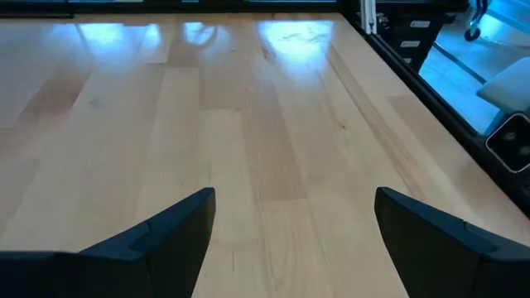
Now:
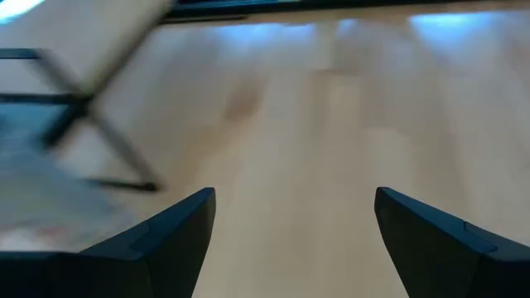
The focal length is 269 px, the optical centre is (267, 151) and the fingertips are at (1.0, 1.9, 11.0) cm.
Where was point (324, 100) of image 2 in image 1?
[157, 90]
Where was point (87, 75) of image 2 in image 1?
out of view
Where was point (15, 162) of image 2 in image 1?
out of view
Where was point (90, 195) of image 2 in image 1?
out of view
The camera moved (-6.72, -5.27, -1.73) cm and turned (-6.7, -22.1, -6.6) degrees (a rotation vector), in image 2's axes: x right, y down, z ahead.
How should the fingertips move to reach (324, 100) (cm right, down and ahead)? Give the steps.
Match in image 1: (157, 90)
Lens distortion: small
With the camera's turn undone = (157, 90) rotated by (6.7, 22.1, 6.6) degrees = (274, 55)
Shift in x = 274 − 324 = -50 px
Pixels from centre = 274 − 267 = 7 px
Depth = (focal length × move right − pixels from centre × move ahead) ÷ shift = (269 × (-6.72) − 7 × (-1.73)) ÷ (-50) = (-1807.68 − (-12.11)) ÷ (-50) = -1795.57 ÷ (-50) = 35.9 cm
Right of the camera = (x − centre x) × depth ÷ focal length = (324 − 267) × 35.9 ÷ 269 = 7.6 cm
Down from the camera = (y − centre y) × depth ÷ focal length = (100 − 151) × 35.9 ÷ 269 = -6.8 cm
Offset = (right, down, depth) − fingertips = (7.6, -6.8, 35.9) − (1.0, 1.9, 11.0) = (6.6, -8.7, 24.9) cm
Is that point where the fingertips would close? no
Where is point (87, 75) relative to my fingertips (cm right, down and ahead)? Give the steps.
Match in image 1: out of view, so can't triangulate
Estimated depth ≈ 20.5 cm
Right of the camera ≈ -13.9 cm
Down from the camera ≈ -5.9 cm
Offset = (right, down, depth) − fingertips = (-13.9, -5.9, 20.5) − (1.0, 1.9, 11.0) = (-14.9, -7.8, 9.5) cm
Is that point where the fingertips would close? no
